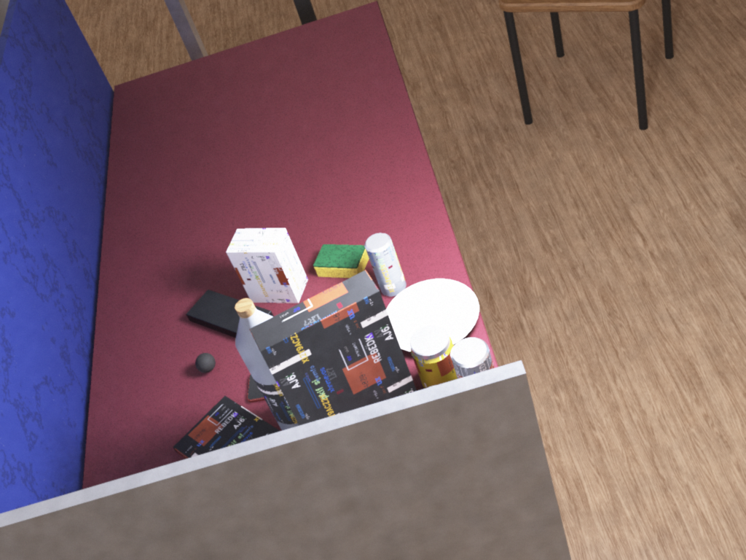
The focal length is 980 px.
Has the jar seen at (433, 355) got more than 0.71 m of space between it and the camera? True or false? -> True.
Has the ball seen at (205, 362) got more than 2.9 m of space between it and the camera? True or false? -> False.
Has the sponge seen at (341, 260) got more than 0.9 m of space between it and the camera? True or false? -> True.
